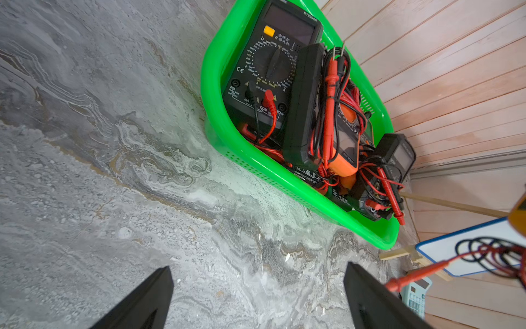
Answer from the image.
<question>need to line the fingers up with the basket located at (214, 79), which way, left or right?</question>
<answer>Left</answer>
<question>In the camera's picture, would you move the gripper up or down to point at the basket located at (214, 79)?</question>
<answer>Up</answer>
<question>how far ahead along the gripper direction is the basket located at (214, 79)</question>
<answer>99 mm</answer>
